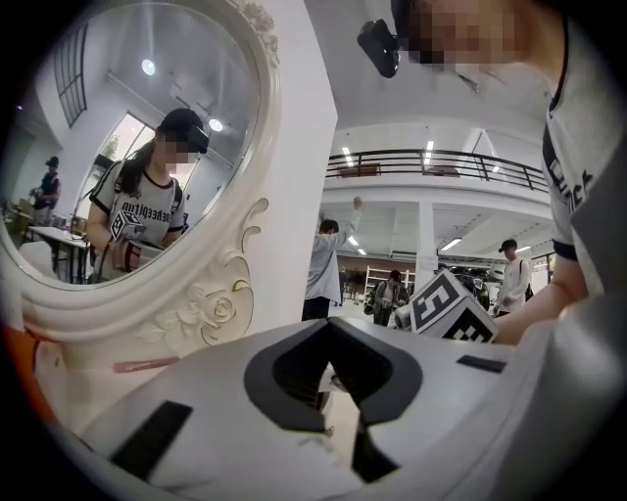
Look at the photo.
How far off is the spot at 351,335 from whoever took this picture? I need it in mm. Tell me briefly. It's roughly 77mm from the lens.
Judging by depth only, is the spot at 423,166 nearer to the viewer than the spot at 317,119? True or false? False
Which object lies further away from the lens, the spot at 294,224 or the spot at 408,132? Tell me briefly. The spot at 408,132 lies farther out.
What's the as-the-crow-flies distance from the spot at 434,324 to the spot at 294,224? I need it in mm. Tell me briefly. I'd say 422mm.
